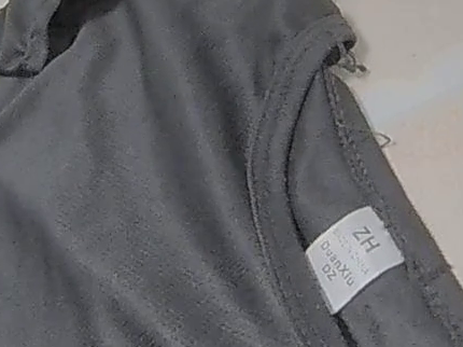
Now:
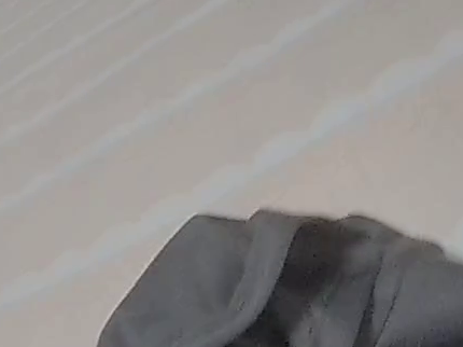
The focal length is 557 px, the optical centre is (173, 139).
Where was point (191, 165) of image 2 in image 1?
out of view
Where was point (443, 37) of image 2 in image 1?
out of view
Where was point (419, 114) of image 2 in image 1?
out of view
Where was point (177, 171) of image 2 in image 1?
out of view
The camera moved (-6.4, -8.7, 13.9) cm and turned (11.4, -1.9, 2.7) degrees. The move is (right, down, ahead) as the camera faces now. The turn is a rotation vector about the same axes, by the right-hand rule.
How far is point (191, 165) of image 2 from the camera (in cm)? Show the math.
Match in image 1: out of view, so can't triangulate
Estimated depth: about 25.3 cm
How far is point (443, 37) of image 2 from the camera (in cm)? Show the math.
Match in image 1: out of view, so can't triangulate
Estimated depth: about 21.7 cm
